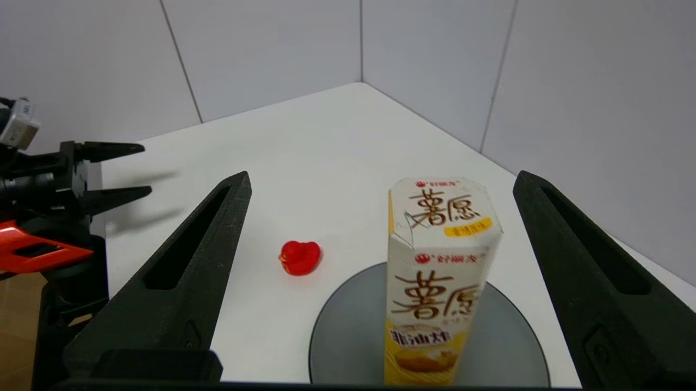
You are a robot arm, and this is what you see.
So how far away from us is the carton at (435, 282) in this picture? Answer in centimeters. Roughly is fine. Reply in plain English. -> The carton at (435, 282) is at a depth of 20 cm.
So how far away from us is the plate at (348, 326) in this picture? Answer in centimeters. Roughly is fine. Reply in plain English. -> The plate at (348, 326) is at a depth of 37 cm.
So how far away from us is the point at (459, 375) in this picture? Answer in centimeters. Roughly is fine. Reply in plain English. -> The point at (459, 375) is at a depth of 34 cm.
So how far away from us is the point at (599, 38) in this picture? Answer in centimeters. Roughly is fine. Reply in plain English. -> The point at (599, 38) is at a depth of 39 cm.
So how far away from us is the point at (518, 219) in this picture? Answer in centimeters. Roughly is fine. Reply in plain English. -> The point at (518, 219) is at a depth of 53 cm.
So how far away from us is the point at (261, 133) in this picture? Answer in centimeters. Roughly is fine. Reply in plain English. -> The point at (261, 133) is at a depth of 70 cm.
